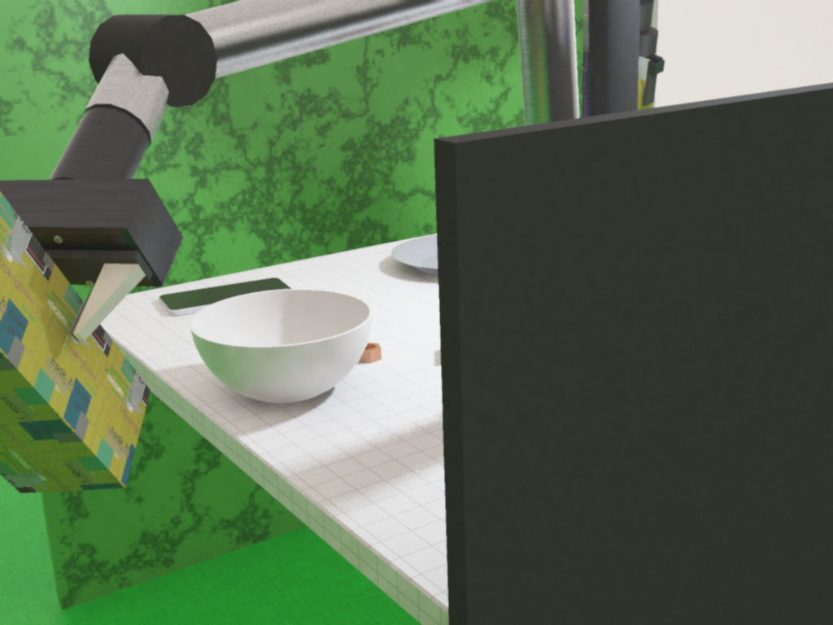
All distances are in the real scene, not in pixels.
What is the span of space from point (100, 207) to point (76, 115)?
1056mm

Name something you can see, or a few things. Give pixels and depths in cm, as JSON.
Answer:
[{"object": "nut", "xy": [371, 353], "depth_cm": 110.1}]

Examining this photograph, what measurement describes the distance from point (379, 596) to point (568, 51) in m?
1.147

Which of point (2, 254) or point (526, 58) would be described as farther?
point (526, 58)

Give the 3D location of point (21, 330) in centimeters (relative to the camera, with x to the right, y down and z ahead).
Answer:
(-20.6, 1.0, 55.4)

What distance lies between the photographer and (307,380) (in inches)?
38.21

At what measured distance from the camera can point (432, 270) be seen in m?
1.383

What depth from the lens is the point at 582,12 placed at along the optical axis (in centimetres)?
207.6

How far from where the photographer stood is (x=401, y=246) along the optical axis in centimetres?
147.7

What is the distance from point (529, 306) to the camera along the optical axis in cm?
60.6

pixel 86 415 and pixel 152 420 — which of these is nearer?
pixel 86 415

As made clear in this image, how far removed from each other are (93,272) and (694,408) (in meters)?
0.396

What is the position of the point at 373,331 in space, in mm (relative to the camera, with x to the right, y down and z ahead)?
(-48, 22, 1200)

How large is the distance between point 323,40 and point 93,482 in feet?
1.165

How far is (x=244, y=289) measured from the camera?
134.8cm

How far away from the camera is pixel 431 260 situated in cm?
146.1

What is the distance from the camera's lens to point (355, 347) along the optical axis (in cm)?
98.8

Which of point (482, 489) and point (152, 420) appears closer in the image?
point (482, 489)
